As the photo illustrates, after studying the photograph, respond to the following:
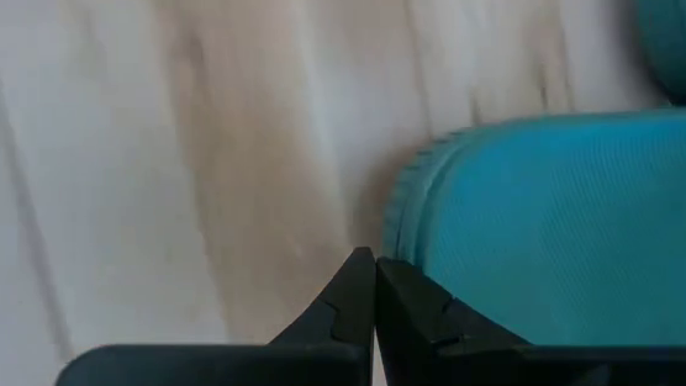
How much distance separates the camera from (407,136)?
13.2 cm

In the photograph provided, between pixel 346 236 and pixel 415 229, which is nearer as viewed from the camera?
pixel 415 229

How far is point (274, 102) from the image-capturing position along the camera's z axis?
12.2 centimetres

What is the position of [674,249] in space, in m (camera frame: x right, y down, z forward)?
(0.106, 0.018, 0.130)

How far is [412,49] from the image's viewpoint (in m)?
0.130

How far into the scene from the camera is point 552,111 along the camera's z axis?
14.2 cm

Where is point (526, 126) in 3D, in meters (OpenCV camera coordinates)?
(0.052, -0.019, 0.114)

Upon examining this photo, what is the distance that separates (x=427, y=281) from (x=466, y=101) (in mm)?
76

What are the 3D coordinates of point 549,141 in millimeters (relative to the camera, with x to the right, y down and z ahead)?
(59, -15, 115)

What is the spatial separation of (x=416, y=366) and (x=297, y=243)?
0.066 metres

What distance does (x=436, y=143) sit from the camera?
5.02 inches

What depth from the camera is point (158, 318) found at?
119 mm

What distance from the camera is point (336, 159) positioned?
12.7 cm

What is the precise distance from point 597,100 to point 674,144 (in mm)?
30

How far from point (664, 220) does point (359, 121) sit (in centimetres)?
10.1

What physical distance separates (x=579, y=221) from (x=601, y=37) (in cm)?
7.1

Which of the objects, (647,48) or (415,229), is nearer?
(415,229)

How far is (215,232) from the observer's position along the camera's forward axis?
121 mm

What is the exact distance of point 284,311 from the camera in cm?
12.7

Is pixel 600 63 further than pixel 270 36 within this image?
Yes
